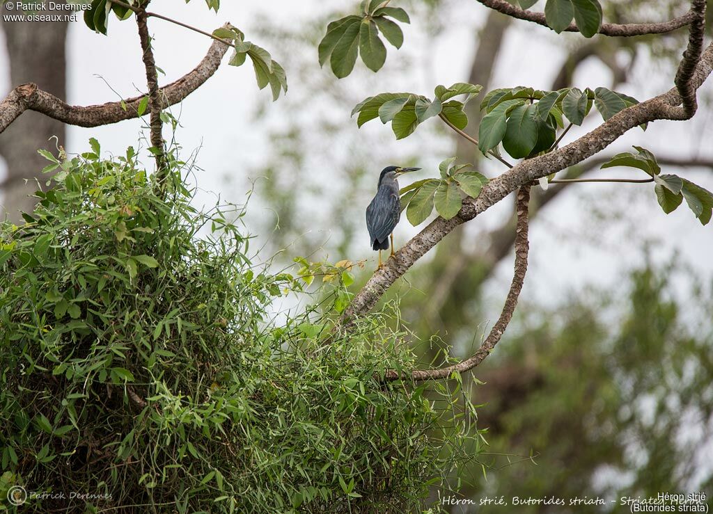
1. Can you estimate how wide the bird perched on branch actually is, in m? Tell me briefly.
It's about 0.13 m across.
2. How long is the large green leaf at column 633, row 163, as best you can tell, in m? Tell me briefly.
It's 0.18 m long.
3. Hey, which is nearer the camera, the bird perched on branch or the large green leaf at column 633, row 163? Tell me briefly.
It's the large green leaf.
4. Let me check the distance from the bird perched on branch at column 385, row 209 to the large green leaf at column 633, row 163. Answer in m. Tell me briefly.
~1.09 m
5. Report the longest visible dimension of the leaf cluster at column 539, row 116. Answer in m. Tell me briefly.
around 0.49 m
